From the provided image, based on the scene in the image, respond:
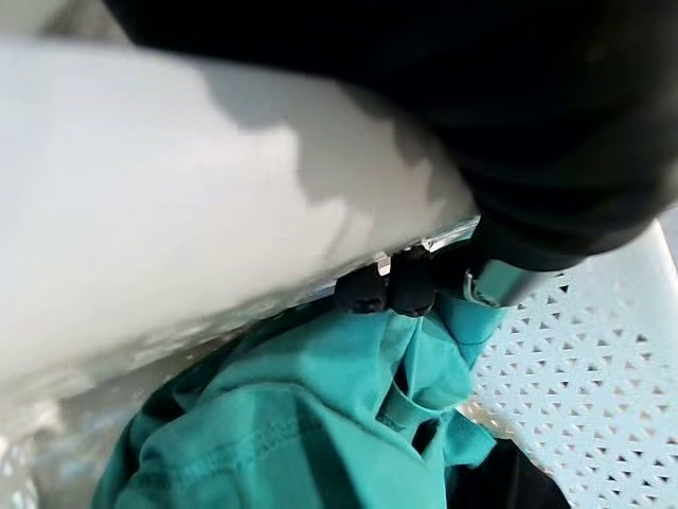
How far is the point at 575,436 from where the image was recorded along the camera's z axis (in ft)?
0.710

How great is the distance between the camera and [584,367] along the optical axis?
0.200m

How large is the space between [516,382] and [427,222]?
7.73 inches

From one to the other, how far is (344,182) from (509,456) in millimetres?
227

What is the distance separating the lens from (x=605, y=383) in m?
0.195

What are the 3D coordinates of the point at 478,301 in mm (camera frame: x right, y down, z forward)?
(43, 9, 108)

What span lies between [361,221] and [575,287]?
0.167m

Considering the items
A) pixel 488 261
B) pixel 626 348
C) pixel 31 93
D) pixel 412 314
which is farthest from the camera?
pixel 626 348

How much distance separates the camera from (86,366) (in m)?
0.060

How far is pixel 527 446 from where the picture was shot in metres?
0.238

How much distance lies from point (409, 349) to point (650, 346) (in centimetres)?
13.6

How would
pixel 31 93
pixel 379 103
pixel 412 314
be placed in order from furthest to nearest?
1. pixel 412 314
2. pixel 379 103
3. pixel 31 93

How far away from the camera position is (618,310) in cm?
17.9

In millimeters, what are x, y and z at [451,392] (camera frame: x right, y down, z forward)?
(54, 60, 171)

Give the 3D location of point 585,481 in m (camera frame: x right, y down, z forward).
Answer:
(0.159, 0.137, 0.220)

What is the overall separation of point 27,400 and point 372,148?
0.103 meters

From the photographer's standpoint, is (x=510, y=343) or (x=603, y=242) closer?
(x=603, y=242)

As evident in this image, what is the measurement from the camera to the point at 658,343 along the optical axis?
171 millimetres

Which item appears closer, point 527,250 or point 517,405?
point 527,250

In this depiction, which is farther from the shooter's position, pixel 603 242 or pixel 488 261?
pixel 488 261

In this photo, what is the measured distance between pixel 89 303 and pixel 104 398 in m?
0.135

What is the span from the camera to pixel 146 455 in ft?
0.380

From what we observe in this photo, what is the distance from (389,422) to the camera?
138 millimetres
